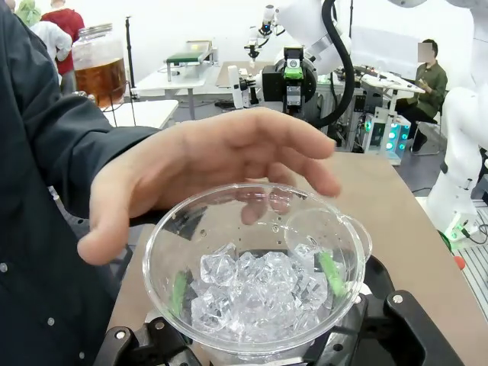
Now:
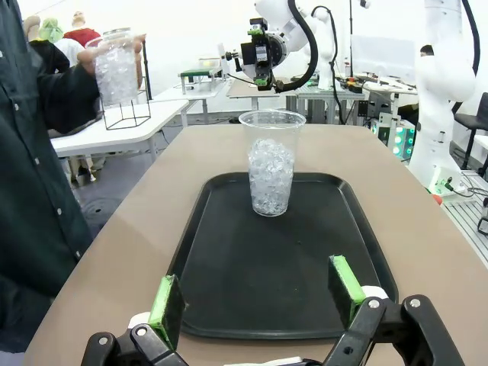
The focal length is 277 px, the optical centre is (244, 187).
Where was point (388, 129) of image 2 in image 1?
[383, 125]
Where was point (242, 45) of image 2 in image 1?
[265, 75]
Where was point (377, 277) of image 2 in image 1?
out of view
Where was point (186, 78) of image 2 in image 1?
[172, 63]
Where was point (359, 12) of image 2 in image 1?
[359, 0]
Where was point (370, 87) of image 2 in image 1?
[370, 82]
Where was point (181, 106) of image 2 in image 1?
[172, 109]
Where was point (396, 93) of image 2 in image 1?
[395, 89]
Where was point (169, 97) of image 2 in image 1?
[153, 85]
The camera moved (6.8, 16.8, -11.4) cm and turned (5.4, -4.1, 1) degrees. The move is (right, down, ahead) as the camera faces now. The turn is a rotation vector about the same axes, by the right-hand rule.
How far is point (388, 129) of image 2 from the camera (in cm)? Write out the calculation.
Match in image 1: (383, 125)
Lens distortion: too large to triangulate
Estimated depth ≈ 234.2 cm
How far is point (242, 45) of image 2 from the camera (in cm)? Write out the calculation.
Match in image 1: (265, 75)
Lens distortion: too large to triangulate
Estimated depth ≈ 55.5 cm
